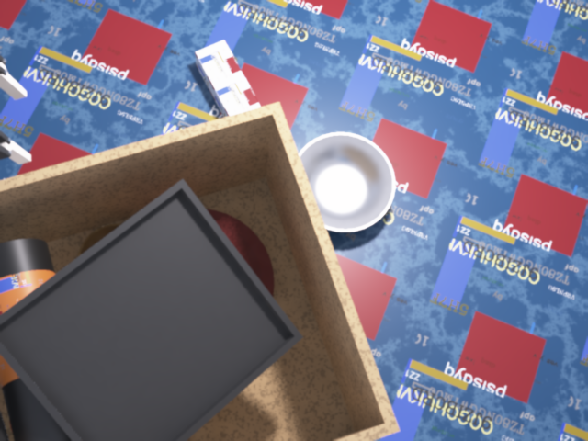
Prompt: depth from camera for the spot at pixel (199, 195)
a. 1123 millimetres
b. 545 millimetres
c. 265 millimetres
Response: a

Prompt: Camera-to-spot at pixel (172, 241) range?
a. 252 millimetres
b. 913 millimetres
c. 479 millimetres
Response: b

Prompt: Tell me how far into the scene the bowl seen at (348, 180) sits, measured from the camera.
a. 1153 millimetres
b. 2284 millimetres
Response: a

